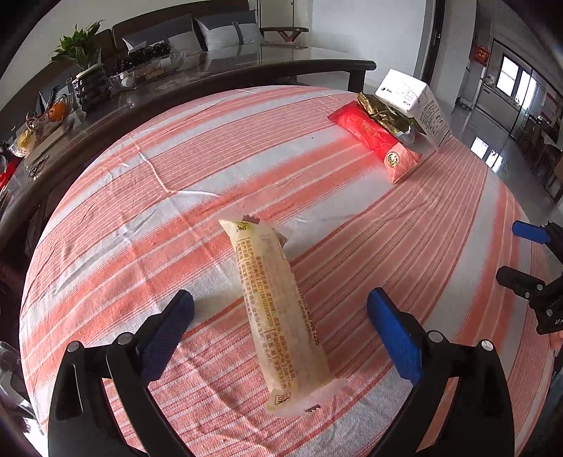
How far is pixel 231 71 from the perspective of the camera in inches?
12.81

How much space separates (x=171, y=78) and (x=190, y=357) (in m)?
0.542

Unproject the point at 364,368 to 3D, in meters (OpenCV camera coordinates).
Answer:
(0.043, 0.069, 0.090)

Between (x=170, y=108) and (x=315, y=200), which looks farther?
(x=170, y=108)

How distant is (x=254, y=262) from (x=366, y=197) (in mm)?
113

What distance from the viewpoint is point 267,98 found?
0.939 feet

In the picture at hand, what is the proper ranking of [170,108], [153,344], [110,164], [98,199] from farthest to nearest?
[170,108] > [110,164] > [98,199] > [153,344]

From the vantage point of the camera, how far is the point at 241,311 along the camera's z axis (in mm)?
110

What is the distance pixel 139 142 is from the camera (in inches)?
8.89

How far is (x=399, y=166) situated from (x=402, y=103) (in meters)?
0.063

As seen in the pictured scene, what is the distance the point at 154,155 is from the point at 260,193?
0.482 ft

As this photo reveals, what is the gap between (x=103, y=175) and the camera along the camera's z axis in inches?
7.43

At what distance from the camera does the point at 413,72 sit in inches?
56.72

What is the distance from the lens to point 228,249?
0.435 feet

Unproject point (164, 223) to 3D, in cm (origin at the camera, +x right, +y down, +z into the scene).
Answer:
(-8.7, -0.9, 14.5)

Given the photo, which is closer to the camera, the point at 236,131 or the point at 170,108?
the point at 236,131

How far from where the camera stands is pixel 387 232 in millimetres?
140
